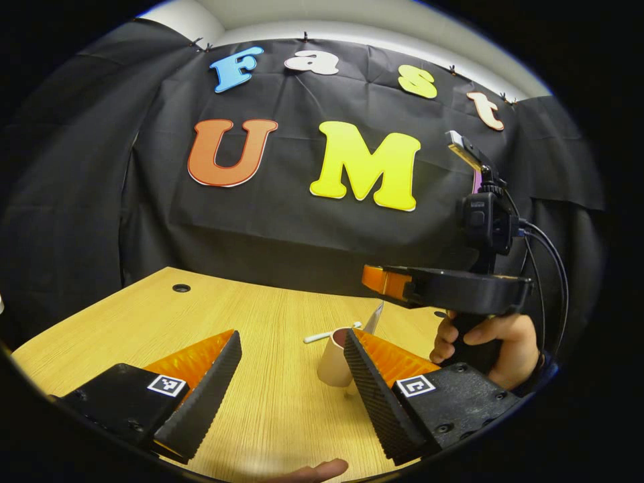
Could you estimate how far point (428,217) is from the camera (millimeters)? The estimated depth of point (428,217) from the camera is 649 mm.
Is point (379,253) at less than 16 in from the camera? no
